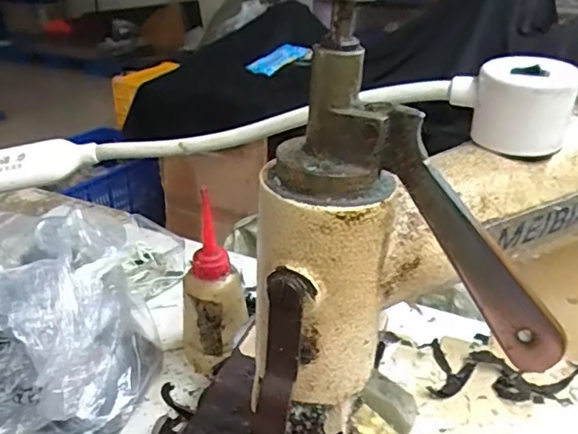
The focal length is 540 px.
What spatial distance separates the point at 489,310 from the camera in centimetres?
18.7

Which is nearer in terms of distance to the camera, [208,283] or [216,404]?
[216,404]

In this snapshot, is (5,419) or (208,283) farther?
(208,283)

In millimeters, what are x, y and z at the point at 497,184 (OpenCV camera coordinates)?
(87, -14, 230)

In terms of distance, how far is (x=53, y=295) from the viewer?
0.42 m

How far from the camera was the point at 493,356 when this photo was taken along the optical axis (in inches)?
13.78

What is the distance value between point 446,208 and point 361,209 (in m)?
0.03

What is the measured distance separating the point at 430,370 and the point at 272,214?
207 millimetres

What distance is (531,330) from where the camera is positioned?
186 mm

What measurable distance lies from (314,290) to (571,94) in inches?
5.42

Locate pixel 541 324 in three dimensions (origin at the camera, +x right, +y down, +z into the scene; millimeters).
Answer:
(85, 36, 185)

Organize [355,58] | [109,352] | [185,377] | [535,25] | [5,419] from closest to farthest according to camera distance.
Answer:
1. [355,58]
2. [5,419]
3. [109,352]
4. [185,377]
5. [535,25]

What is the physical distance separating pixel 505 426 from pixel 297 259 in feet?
0.66

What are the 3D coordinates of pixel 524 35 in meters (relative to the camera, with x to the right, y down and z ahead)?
(0.638, -0.493, 1.495)

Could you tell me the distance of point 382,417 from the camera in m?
0.26

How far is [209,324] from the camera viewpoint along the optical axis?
1.599 feet

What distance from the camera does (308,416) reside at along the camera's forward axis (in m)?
0.22

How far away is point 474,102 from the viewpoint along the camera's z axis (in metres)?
0.25

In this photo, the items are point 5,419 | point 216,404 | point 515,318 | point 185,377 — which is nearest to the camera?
point 515,318

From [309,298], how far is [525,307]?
0.07 m

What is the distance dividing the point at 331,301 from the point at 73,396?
29.7 cm

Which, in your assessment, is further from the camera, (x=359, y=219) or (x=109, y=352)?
(x=109, y=352)

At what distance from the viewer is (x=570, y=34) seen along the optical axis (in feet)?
4.97
